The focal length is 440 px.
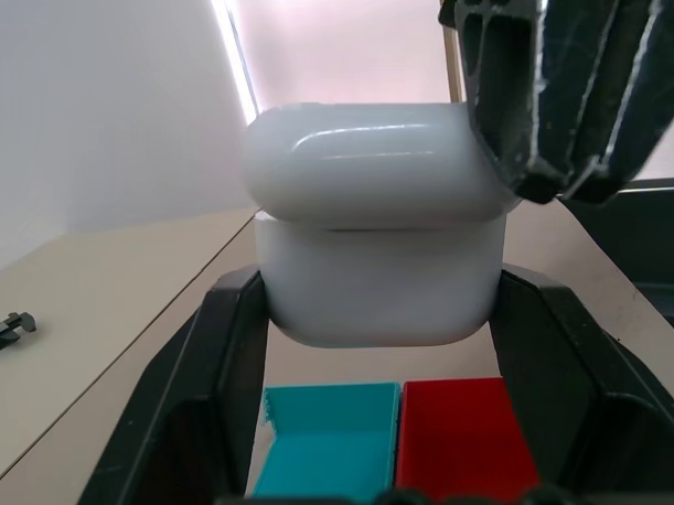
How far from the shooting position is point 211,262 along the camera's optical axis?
1.642 feet

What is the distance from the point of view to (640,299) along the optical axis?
0.283 meters

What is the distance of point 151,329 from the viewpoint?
37.6cm

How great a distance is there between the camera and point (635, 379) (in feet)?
0.201

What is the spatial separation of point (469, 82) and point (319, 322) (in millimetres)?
52

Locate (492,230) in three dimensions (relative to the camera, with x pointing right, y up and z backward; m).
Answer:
(0.029, 0.004, -0.081)

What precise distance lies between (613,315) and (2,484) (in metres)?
0.374

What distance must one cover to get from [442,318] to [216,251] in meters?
0.482

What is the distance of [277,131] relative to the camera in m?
0.066

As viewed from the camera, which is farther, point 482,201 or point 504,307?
point 504,307

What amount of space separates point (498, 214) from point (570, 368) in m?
0.026

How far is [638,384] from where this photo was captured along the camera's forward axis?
2.39 inches

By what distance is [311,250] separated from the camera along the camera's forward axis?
82 millimetres

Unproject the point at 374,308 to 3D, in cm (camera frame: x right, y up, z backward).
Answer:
(0.7, -1.1, -8.6)

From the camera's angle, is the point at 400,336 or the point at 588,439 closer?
the point at 588,439

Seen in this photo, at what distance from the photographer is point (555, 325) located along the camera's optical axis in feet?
0.227
